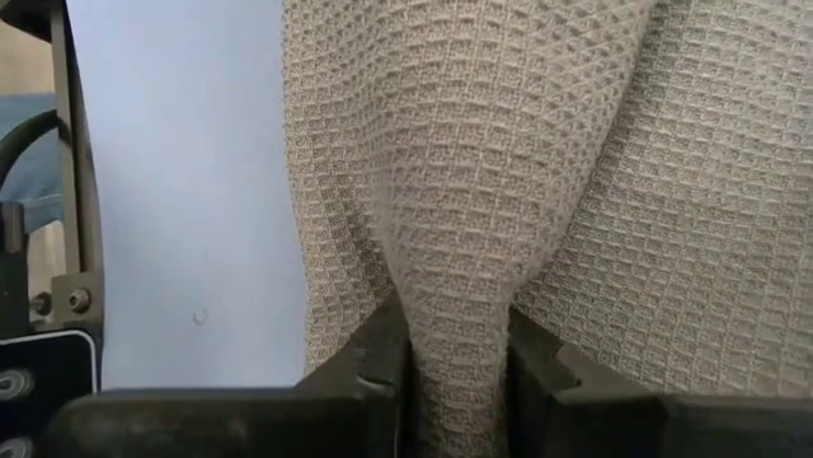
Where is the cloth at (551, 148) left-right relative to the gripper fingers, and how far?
1.9 cm to the right
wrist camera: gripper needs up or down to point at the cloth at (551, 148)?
up
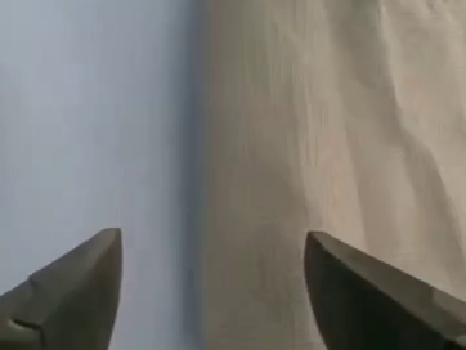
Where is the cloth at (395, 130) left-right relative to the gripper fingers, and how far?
11.2 cm to the right
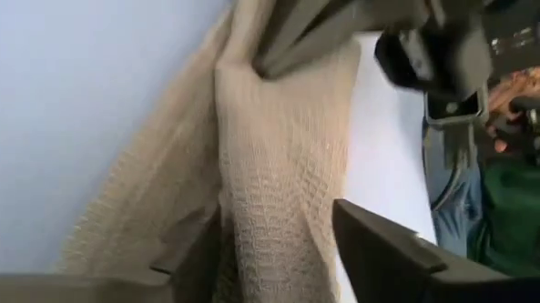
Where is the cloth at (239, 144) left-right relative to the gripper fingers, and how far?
1.5 cm to the left
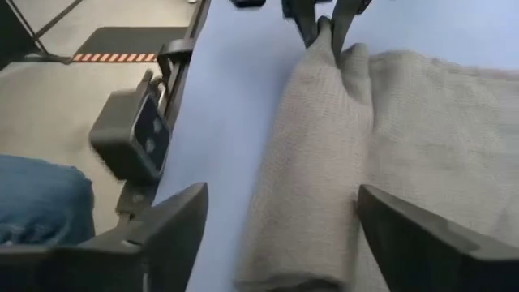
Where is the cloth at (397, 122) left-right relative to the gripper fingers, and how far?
10.0 cm to the right
